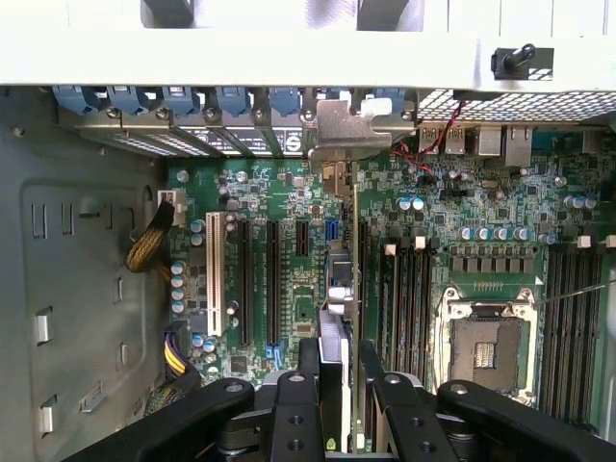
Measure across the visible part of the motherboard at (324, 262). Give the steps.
True size ≈ 31.1 cm
Opposite edges: (171, 253), (600, 279)
Size in the image = sqrt((600 - 171)^2 + (279 - 253)^2) = 430 px
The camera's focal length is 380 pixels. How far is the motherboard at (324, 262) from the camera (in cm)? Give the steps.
Distance from the camera = focal length * true size / size in the image = 380 * 31.1 / 430 = 27.5 cm
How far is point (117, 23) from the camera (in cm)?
27.4
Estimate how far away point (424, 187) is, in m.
0.268
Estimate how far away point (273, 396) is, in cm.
10.5
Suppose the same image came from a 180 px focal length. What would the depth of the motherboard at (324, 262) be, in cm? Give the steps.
Distance from the camera = focal length * true size / size in the image = 180 * 31.1 / 430 = 13.0 cm
